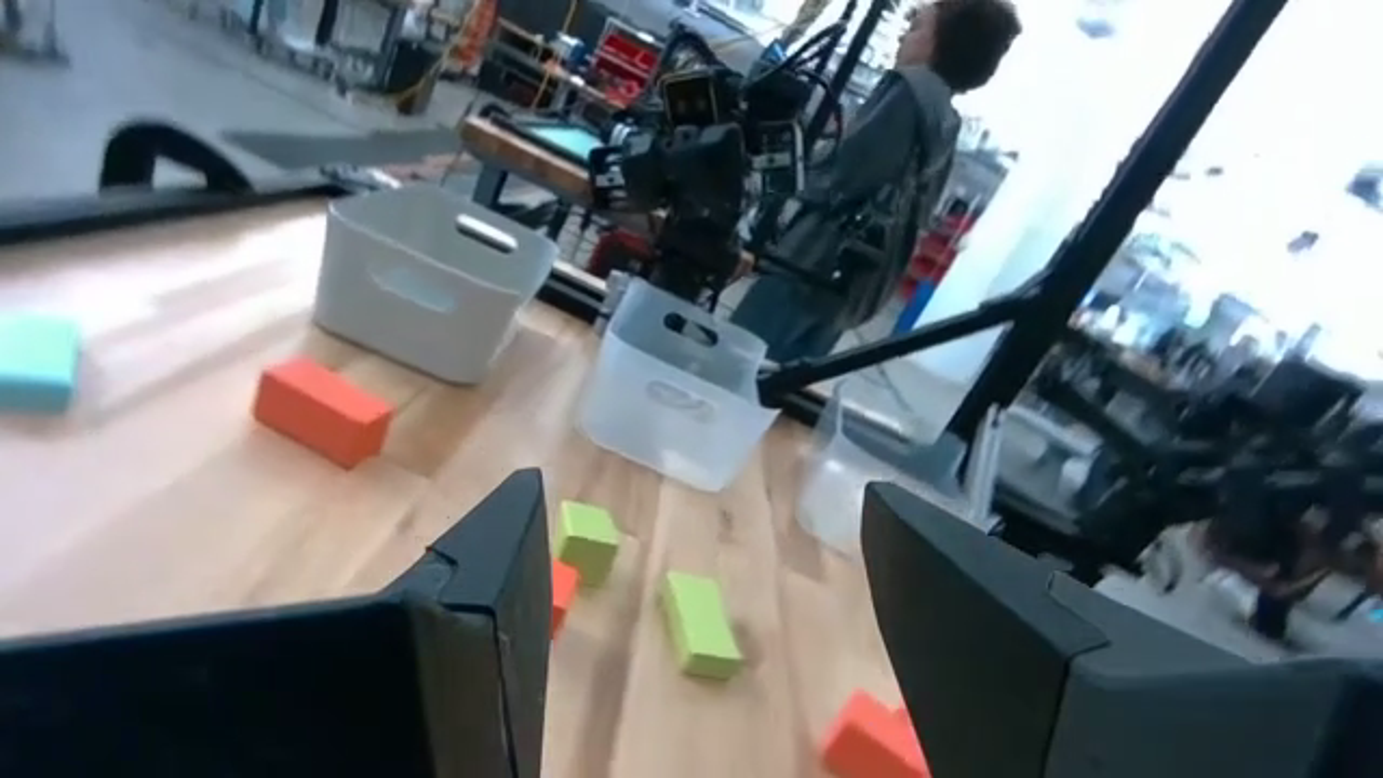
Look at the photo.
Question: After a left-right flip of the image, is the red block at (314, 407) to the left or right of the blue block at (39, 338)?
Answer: Left

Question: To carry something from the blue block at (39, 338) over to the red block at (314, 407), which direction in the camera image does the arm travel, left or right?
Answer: Right

